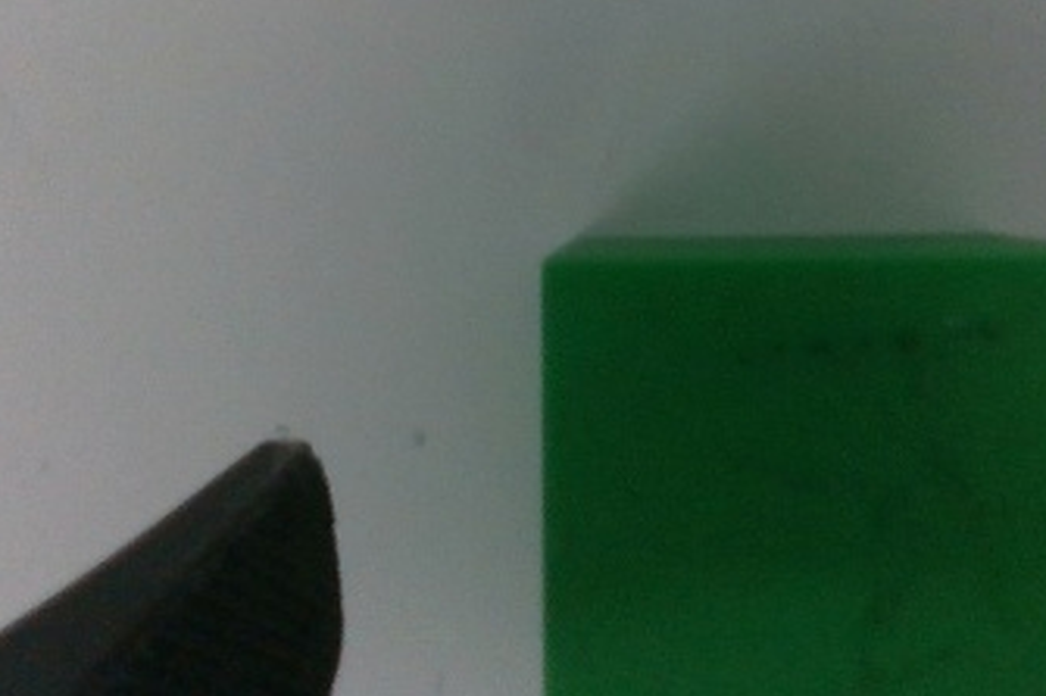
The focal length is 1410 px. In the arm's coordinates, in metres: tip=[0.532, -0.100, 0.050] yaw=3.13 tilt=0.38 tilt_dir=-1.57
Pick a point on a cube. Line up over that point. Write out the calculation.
Cube: pixel (838, 482)
Spot straight below the gripper: (769, 557)
Error right in the picture ≈ 0.006 m
Error up in the picture ≈ 0.006 m
Picture right, in the arm's axes = (cos(yaw), sin(yaw)) = (cos(3.13), sin(3.13)) = (-1.000, 0.012)
Picture up, in the arm's axes = (-sin(yaw), cos(yaw)) = (-0.012, -1.000)
Move = error right · picture right + error up · picture up = 0.006 · (-1.000, 0.012) + 0.006 · (-0.012, -1.000) = (-0.006, -0.006) m
Target = tip + move = (0.532, -0.100) + (-0.006, -0.006) = (0.526, -0.106) m
Distance to move = √((-0.006)² + (-0.006)²) = 0.008 m
Lined up to begin with (within 0.02 m)? 0.008 < 0.02, so yes
